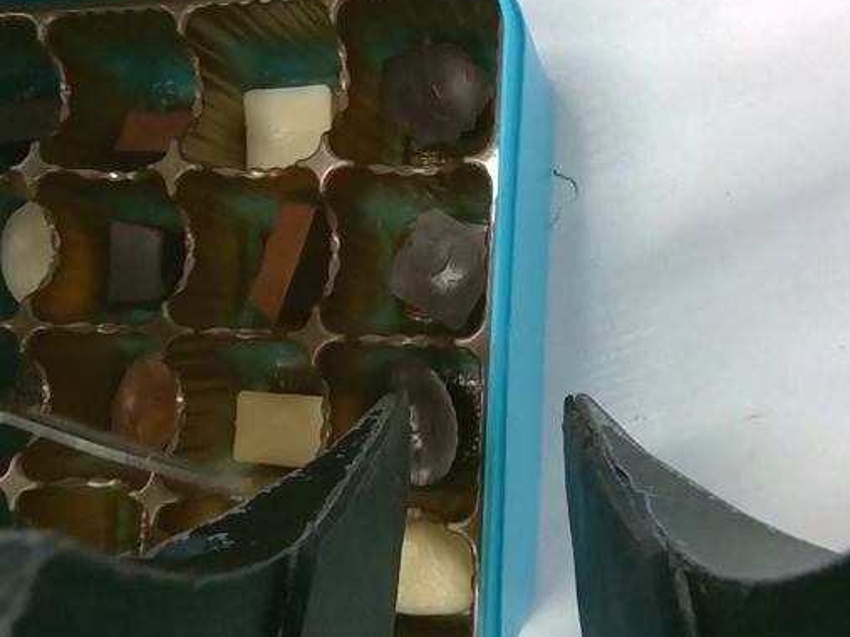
distance gripper fingertips→the teal box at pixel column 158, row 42, in mm?
=> 141 millimeters
How far forward of the tool tip is the dark chocolate at pixel column 435, row 79, along the tool axis, in mm?
=> 86 millimeters
Work out how far left or right the dark chocolate at pixel column 435, row 79 is from the claw. Measure in mm.
=> 13 millimeters left
